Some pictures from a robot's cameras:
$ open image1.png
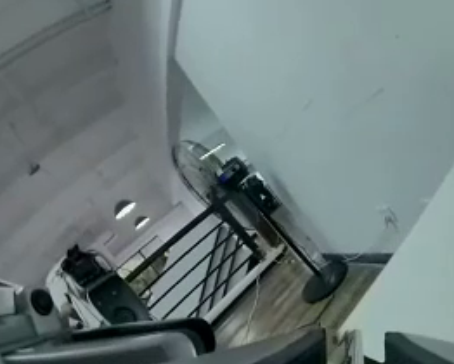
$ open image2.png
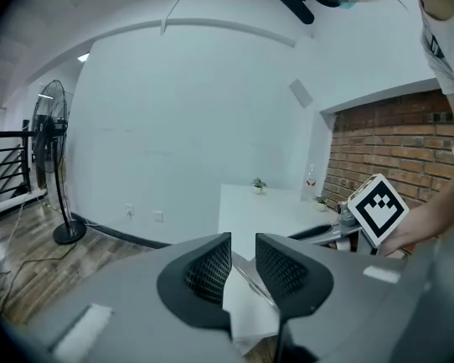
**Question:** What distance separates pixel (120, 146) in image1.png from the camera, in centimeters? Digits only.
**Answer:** 529

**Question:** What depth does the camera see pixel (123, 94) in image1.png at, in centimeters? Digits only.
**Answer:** 442

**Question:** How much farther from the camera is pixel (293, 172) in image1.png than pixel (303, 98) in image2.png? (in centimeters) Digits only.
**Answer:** 84

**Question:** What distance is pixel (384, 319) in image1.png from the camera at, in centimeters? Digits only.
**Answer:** 15

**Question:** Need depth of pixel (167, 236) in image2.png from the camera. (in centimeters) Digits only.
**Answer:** 105

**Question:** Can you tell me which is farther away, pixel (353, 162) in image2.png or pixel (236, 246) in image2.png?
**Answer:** pixel (353, 162) in image2.png

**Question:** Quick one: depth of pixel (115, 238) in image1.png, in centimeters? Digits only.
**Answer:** 616

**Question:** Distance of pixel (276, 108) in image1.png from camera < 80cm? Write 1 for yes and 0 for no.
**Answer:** 0

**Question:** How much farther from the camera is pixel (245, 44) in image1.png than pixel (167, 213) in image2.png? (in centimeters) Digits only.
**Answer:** 31

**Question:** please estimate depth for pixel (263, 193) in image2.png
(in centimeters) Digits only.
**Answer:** 74

